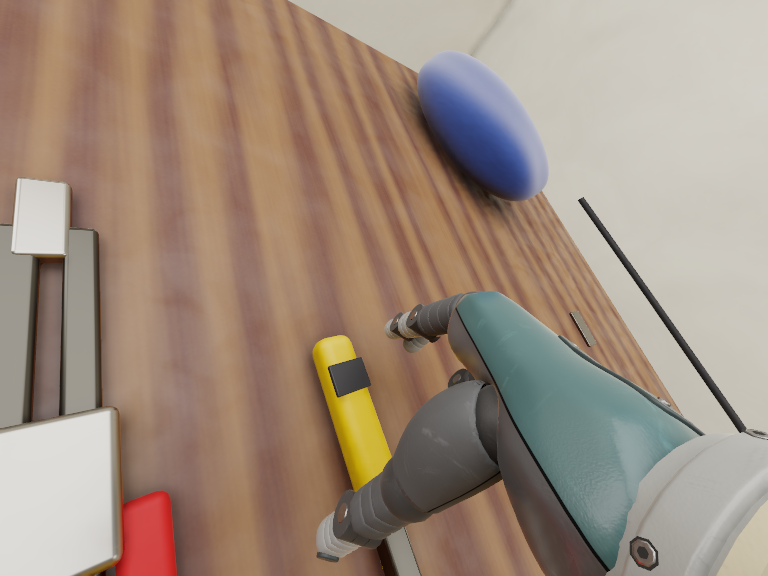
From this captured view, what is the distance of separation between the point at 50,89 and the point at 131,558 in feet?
0.900

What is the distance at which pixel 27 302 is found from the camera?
5.68 inches

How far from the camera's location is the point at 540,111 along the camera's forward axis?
140.7 centimetres

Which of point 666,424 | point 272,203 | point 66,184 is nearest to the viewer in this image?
point 666,424

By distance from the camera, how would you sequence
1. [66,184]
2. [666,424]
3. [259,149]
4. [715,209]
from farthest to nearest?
1. [715,209]
2. [259,149]
3. [66,184]
4. [666,424]

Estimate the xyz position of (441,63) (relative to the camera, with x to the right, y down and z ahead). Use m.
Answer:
(0.087, -0.340, 0.477)

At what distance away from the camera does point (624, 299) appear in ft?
3.925

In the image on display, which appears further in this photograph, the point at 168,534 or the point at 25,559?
the point at 168,534

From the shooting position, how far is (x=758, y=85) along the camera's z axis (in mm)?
927

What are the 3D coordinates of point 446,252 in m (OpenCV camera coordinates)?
(0.075, -0.042, 0.376)

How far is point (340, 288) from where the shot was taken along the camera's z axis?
260 mm

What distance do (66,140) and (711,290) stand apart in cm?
150.4

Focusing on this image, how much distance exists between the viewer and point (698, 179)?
1.031m

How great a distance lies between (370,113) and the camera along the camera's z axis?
43.5cm

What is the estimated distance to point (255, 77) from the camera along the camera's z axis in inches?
12.97

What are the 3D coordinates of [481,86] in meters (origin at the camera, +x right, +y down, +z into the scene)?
(0.140, -0.290, 0.453)

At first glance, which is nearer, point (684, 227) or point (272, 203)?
point (272, 203)

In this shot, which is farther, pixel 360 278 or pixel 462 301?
pixel 360 278

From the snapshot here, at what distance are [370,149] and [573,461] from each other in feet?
1.280

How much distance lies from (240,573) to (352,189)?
30.3 centimetres

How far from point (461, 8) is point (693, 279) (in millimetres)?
1481

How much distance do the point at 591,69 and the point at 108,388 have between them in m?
1.721

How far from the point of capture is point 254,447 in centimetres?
17.4
